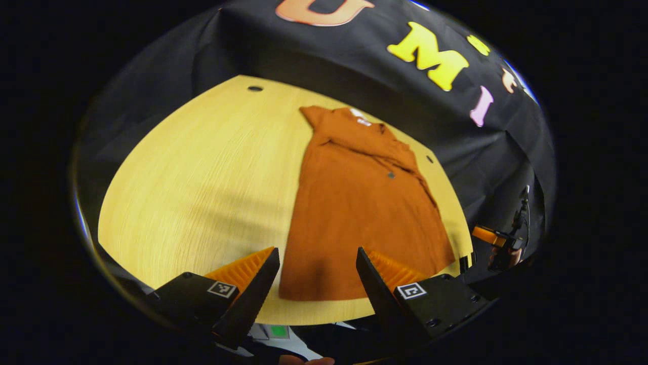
Give the depth of point <188, 138> relative to the camera. Report lengths in cm. Answer in a sentence.
Answer: In this image, the depth of point <188, 138> is roughly 18.9 cm.
Say which is nearer to the lens: point <226, 104> or point <256, 168>. Answer in a sentence.
Answer: Between point <256, 168> and point <226, 104>, the nearer to the camera turns out to be point <256, 168>.
I'd like to know the distance between point <256, 168> and point <188, 138>. Report lengths in cm. Answer in a sentence.
Answer: The vector from point <256, 168> to point <188, 138> has a length of 14.5 cm.
Which sits closer to the camera, point <399, 142> or point <197, 166>, in this frame? Answer in a sentence.
Answer: Of point <399, 142> and point <197, 166>, the shallower in depth is point <197, 166>.
what is distance of point <345, 133> to the camera
Report lengths in cm. Answer in a sentence.
Answer: The depth at point <345, 133> is 34.5 cm.
Are the camera and point <299, 115> less than 70 cm apart? Return a boolean.
Answer: true
distance from point <299, 115> to point <226, 104>? Report lengths in cm. Answer in a sentence.
Answer: Between point <299, 115> and point <226, 104>, the distance is 18.8 cm.
